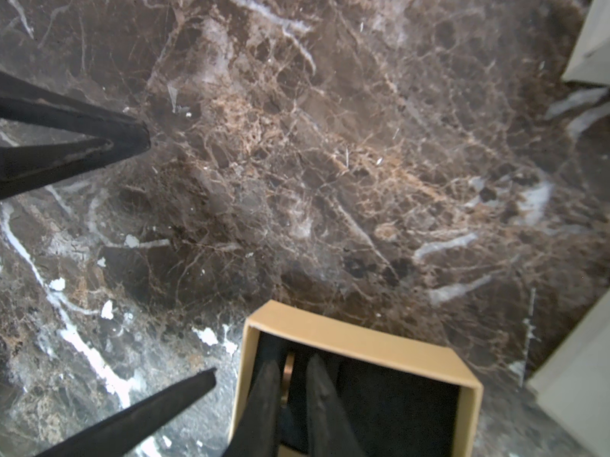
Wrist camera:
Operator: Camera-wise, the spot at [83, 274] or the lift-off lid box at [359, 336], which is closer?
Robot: The lift-off lid box at [359, 336].
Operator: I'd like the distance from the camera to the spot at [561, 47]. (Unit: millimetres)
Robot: 99 mm.
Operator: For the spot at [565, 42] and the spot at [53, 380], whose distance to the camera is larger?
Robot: The spot at [53, 380].
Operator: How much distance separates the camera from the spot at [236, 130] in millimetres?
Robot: 123 mm.
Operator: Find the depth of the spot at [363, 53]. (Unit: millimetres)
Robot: 112 mm.
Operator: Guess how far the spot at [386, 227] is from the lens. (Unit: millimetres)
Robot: 109 mm.
